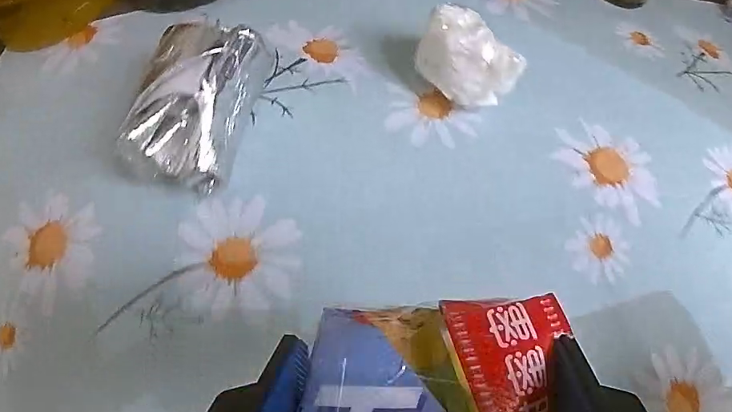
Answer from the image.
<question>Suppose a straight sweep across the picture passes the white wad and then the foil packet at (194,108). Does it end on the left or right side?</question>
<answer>left</answer>
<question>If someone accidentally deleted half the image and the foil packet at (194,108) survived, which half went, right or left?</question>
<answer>right</answer>
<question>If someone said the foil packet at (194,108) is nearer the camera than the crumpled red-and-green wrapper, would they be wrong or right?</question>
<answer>wrong</answer>
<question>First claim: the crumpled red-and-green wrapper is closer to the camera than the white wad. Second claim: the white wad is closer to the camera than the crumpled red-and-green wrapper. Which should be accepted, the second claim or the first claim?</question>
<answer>the first claim</answer>
